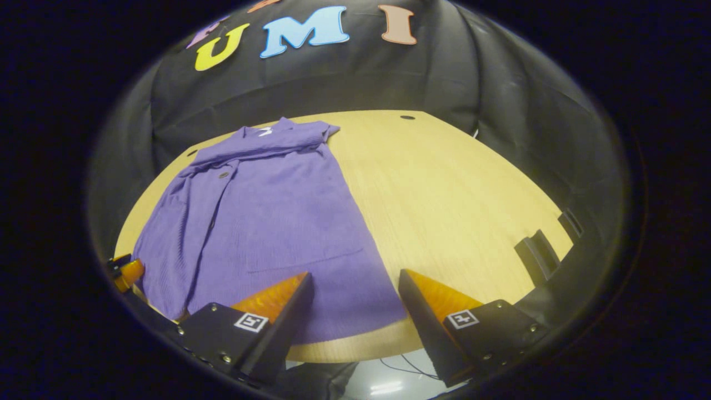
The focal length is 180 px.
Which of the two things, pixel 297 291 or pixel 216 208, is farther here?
pixel 216 208

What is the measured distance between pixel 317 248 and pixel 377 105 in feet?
2.227

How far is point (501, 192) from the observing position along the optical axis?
0.221 meters

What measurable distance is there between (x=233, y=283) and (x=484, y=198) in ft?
1.085

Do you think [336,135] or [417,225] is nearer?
[417,225]

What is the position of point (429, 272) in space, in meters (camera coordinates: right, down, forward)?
(0.065, 0.069, 0.141)

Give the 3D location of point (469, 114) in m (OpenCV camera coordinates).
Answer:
(0.471, -0.428, 0.549)

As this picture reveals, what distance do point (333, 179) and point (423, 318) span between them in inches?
8.14

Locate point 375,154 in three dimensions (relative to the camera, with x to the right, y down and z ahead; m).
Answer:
(0.034, -0.103, 0.310)

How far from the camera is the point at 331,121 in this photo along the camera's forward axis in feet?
1.637

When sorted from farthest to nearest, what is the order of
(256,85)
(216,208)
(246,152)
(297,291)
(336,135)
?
(256,85), (336,135), (246,152), (216,208), (297,291)

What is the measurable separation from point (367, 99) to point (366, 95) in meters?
0.020

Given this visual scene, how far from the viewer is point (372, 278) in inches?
5.38

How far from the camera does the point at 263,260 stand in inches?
5.71

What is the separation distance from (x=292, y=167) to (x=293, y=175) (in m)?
0.023

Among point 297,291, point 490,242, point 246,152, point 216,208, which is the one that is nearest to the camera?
point 297,291

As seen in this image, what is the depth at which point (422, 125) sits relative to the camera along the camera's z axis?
45.8 centimetres

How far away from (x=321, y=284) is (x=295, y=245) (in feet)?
0.166

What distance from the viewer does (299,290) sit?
10.5 cm

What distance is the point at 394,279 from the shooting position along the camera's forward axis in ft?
0.453

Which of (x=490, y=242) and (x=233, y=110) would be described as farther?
(x=233, y=110)

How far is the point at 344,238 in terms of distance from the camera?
167 mm

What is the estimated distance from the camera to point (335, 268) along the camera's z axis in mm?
143
